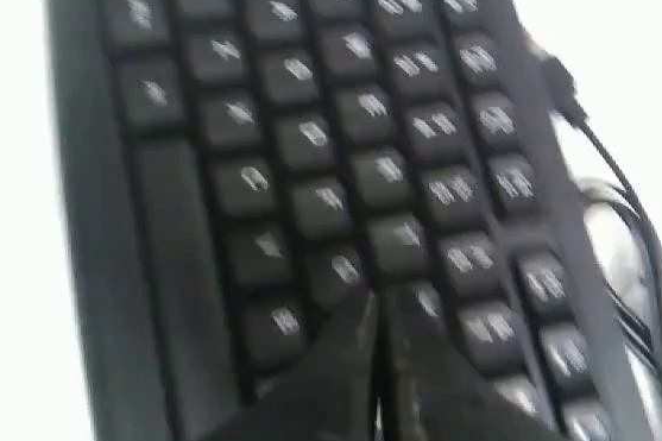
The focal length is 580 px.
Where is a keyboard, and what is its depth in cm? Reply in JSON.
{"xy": [304, 119], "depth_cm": 16.6}
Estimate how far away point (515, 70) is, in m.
0.179
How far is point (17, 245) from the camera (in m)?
0.168
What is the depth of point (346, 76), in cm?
17.1
